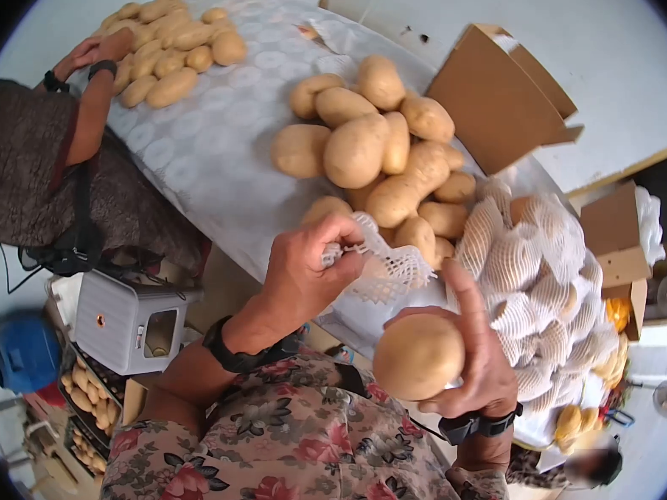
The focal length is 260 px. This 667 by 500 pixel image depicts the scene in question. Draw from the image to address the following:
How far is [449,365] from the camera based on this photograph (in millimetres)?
135

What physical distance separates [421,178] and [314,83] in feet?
0.853

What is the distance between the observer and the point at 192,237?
827 mm

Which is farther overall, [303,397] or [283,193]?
[283,193]

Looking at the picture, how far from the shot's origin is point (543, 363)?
38.4 cm

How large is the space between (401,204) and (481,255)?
6.28 inches

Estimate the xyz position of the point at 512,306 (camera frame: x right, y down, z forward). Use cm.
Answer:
(26.7, 8.3, 31.7)

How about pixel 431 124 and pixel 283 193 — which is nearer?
pixel 431 124

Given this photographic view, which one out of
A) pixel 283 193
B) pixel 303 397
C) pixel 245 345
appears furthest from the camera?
pixel 283 193

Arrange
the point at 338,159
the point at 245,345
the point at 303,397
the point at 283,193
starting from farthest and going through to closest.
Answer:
the point at 283,193 → the point at 338,159 → the point at 303,397 → the point at 245,345

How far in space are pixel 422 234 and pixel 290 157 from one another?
229 mm

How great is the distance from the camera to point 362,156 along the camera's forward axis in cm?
33.1

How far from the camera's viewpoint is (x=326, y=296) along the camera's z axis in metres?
0.216

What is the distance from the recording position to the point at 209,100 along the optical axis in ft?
1.468

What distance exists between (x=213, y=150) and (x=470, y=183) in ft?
1.600

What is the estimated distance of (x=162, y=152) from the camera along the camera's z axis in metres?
0.414

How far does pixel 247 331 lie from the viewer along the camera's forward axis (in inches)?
8.56

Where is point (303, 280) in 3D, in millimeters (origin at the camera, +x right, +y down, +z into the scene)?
(-23, 24, 200)

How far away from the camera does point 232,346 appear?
8.63 inches

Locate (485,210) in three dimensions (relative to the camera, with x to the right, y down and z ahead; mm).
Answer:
(259, -70, 390)

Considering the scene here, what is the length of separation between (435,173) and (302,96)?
0.274 metres

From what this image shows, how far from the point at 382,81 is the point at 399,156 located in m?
0.130
